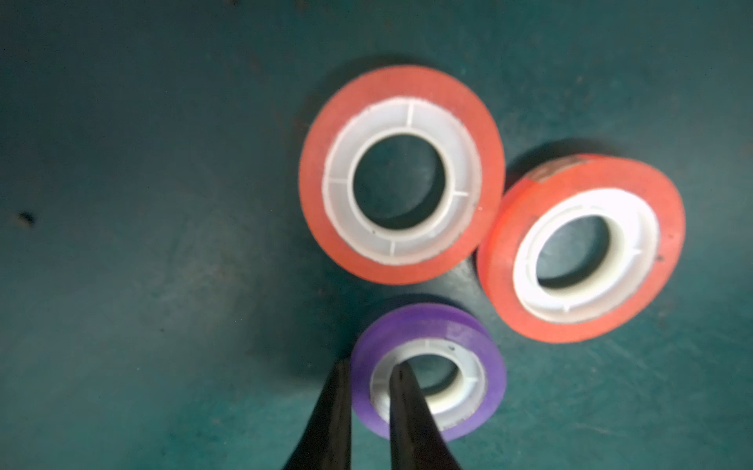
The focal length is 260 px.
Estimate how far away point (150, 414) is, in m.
0.098
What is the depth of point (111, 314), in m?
0.083
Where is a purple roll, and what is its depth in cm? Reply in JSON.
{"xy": [422, 328], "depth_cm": 7.5}
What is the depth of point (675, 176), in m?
0.071
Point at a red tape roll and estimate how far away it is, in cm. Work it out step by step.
Position in the image: (576, 187)
Edges: (538, 339), (623, 159)
Apparent size = sqrt((623 - 538)^2 + (339 - 159)^2) = 199 px
Physical size ≈ 5.1 cm
Depth = focal length * physical size / apparent size = 260 * 5.1 / 199 = 6.7 cm
